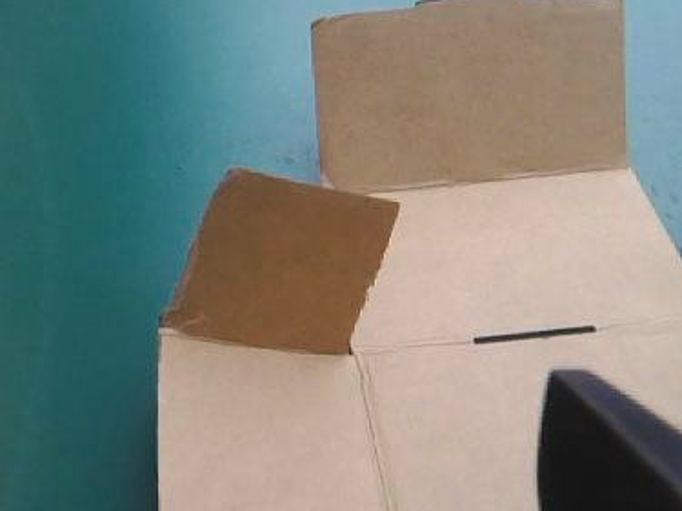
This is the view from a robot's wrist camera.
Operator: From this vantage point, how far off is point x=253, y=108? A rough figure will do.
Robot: Roughly 55 cm from the viewpoint.
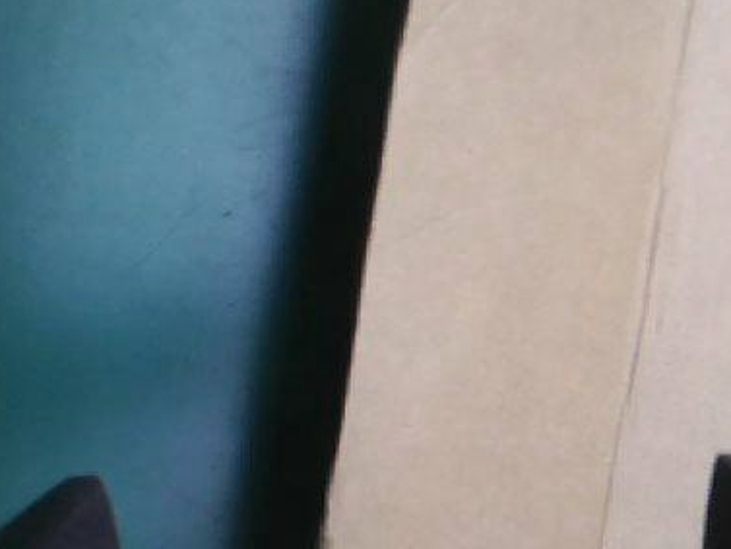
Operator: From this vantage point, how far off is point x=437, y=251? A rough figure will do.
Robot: Roughly 23 cm from the viewpoint.
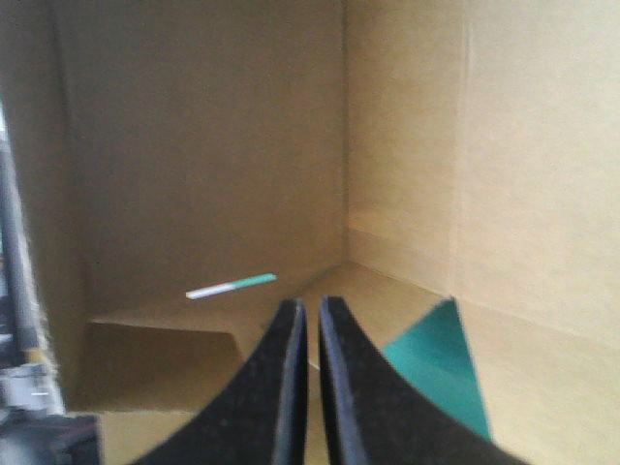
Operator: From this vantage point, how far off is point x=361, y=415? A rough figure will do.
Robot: Roughly 7 cm from the viewpoint.
